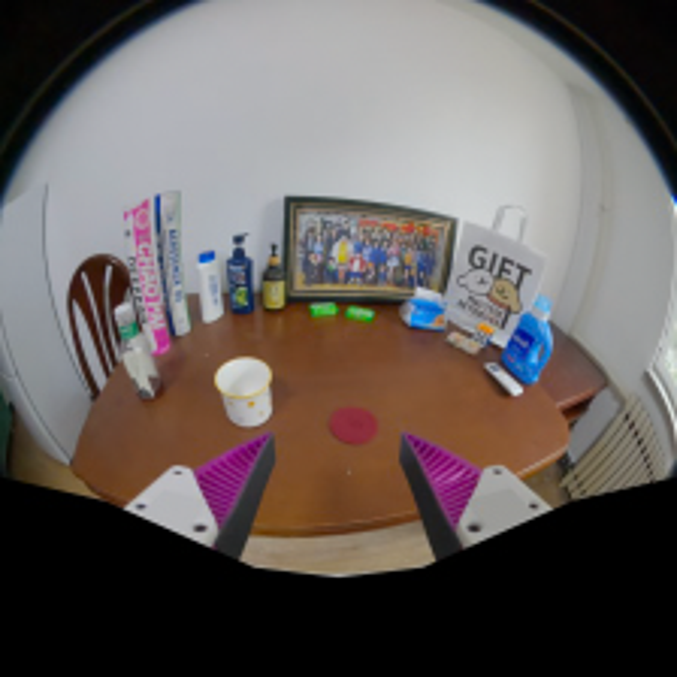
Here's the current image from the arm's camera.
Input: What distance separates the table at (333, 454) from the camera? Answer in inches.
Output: I'd say 16.2 in.
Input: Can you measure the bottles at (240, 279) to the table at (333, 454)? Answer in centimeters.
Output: It's about 53.6 cm.
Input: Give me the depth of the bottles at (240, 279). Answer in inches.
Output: Around 27.6 in.
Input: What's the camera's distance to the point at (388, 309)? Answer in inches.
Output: It's 35.0 in away.
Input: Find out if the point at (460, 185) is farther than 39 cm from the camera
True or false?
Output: True
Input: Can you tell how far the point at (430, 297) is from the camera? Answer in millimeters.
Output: The point at (430, 297) sits about 766 mm away.
